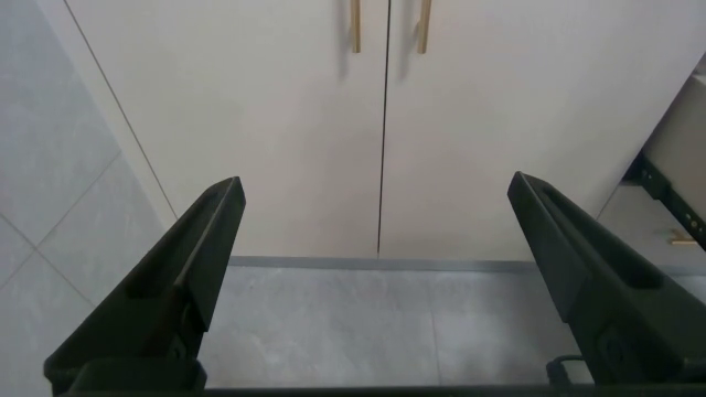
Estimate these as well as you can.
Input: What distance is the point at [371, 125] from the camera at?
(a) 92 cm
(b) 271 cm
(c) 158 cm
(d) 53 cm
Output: d
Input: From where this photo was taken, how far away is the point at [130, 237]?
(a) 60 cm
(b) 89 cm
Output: a
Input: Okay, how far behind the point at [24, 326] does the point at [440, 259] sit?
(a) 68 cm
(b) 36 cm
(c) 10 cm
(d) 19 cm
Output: b
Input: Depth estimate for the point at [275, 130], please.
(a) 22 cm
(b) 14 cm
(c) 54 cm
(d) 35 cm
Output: c
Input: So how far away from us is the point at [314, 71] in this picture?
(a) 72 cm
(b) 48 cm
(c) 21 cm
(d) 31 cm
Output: b
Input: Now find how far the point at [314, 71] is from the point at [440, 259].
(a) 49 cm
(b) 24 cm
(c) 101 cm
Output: a
